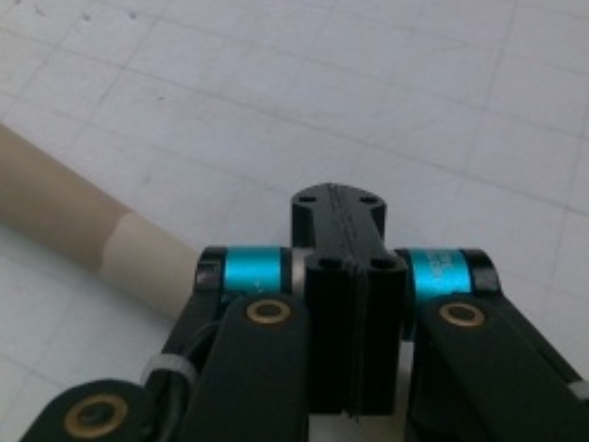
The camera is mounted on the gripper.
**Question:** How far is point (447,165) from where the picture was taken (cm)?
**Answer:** 12.5 centimeters

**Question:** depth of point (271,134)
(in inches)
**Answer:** 5.2 inches

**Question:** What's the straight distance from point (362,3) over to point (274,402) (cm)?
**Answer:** 12.7 centimeters

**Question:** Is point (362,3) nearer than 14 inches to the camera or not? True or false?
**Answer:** True

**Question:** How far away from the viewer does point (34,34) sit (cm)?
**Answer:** 15.0 centimeters

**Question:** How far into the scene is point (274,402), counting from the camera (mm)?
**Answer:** 54 millimeters

